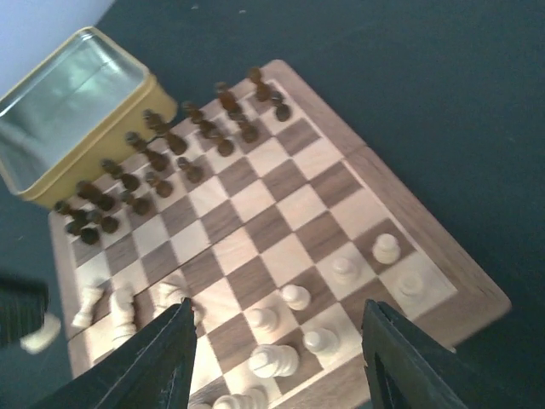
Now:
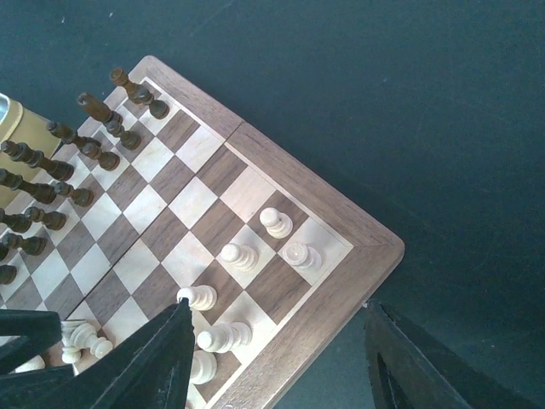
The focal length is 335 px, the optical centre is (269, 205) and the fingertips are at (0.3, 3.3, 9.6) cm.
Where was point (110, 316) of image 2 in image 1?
[201, 290]
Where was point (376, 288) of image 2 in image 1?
[470, 336]
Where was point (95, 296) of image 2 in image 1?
[190, 267]
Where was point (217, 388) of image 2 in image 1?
[294, 385]
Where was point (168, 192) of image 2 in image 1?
[278, 191]
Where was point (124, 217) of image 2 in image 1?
[231, 203]
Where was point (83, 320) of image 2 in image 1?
[176, 286]
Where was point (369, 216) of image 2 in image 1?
[479, 268]
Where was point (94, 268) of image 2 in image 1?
[193, 242]
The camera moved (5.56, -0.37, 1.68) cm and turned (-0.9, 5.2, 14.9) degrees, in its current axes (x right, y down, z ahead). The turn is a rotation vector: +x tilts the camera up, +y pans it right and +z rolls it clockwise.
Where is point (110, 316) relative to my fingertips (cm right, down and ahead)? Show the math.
Same point in image 1: (201, 290)
Lens distortion: small
With the camera's turn undone = (201, 290) rotated by (0.9, -5.2, -14.9) degrees = (193, 305)
Shift in x = 193 - 110 = 83 px
Pixels from centre = 193 - 269 = -76 px
Depth = (focal length · move right - pixels from centre · move ahead) / shift = (335 · 5.56 - (-76) · 1.68) / 83 = (1862.6 - (-127.68)) / 83 = 1990.28 / 83 = 24.0 cm
Right of the camera ≈ -11.5 cm
Down from the camera ≈ 8.1 cm
From the fingertips = (right, down, depth) - fingertips = (-11.5, 8.1, 24.0) - (0.3, 3.3, 9.6) = (-11.8, 4.8, 14.4) cm
Is that point where the fingertips would close? no
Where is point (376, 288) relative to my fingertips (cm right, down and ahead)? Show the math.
Same point in image 1: (470, 336)
Lens distortion: small
With the camera's turn undone = (470, 336) rotated by (0.9, -5.2, -14.9) degrees = (454, 274)
Shift in x = 454 - 376 = 78 px
Pixels from centre = 454 - 269 = 185 px
Depth = (focal length · move right - pixels from centre · move ahead) / shift = (335 · 5.56 - 185 · 1.68) / 78 = (1862.6 - 310.8) / 78 = 1551.8 / 78 = 19.9 cm
Right of the camera = (x - centre x) · depth / focal length = (376 - 269) · 19.9 / 335 = 6.4 cm
Down from the camera = (y - centre y) · depth / focal length = (288 - 205) · 19.9 / 335 = 4.9 cm
From the fingertips = (right, down, depth) - fingertips = (6.4, 4.9, 19.9) - (0.3, 3.3, 9.6) = (6.1, 1.6, 10.3) cm
Is that point where the fingertips would close? no
